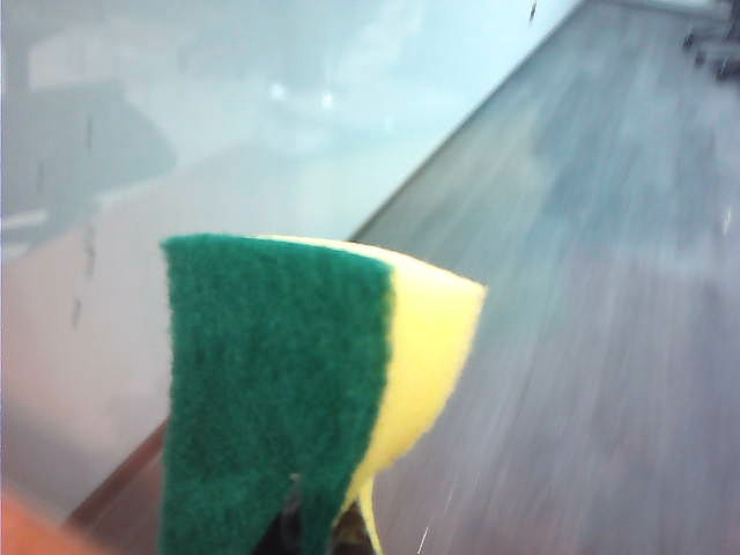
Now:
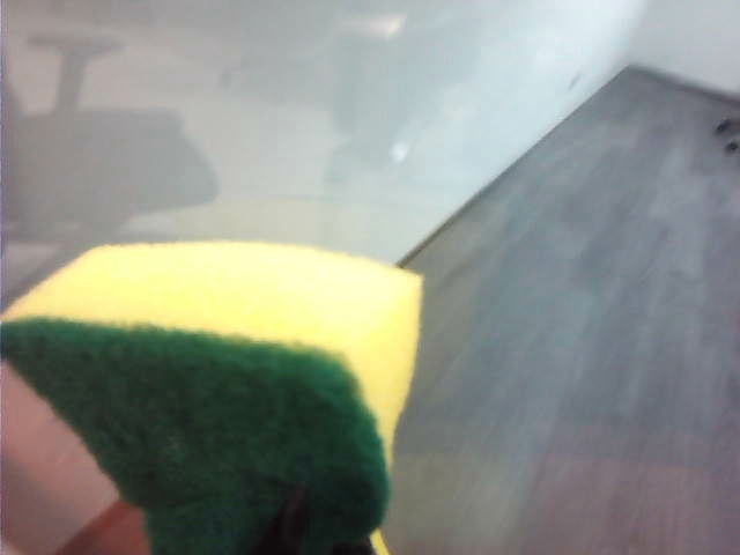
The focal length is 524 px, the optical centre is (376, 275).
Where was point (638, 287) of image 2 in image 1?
[612, 206]
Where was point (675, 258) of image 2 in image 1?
[648, 174]
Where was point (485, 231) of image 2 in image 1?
[456, 174]
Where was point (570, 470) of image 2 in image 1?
[554, 380]
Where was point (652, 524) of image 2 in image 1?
[637, 419]
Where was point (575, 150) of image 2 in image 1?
[541, 84]
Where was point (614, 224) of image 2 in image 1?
[585, 150]
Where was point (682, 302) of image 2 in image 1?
[657, 214]
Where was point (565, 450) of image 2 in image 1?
[548, 363]
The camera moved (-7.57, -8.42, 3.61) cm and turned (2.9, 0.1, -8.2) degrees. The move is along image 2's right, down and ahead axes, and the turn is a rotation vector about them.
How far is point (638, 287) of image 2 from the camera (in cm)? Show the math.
In image 1: (612, 206)
Lens distortion: small
Without the rotation = (612, 206) rotated by (-2.9, -0.1, 8.2) degrees = (616, 267)
Disparity in x = 616 - 638 = -22 px
Pixels from centre = 616 - 376 = 240 px
Depth = (focal length · move right - pixels from centre · move ahead) / disparity = (524 · (-7.57) - 240 · 3.61) / (-22) = (-3966.68 - 866.4) / (-22) = -4833.08 / (-22) = 219.7 cm
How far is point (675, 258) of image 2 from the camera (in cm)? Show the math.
In image 1: (648, 174)
Lens distortion: small
Without the rotation = (648, 174) rotated by (-2.9, -0.1, 8.2) degrees = (655, 241)
Disparity in x = 655 - 675 = -20 px
Pixels from centre = 655 - 376 = 279 px
Depth = (focal length · move right - pixels from centre · move ahead) / disparity = (524 · (-7.57) - 279 · 3.61) / (-20) = (-3966.68 - 1007.19) / (-20) = -4973.87 / (-20) = 248.7 cm
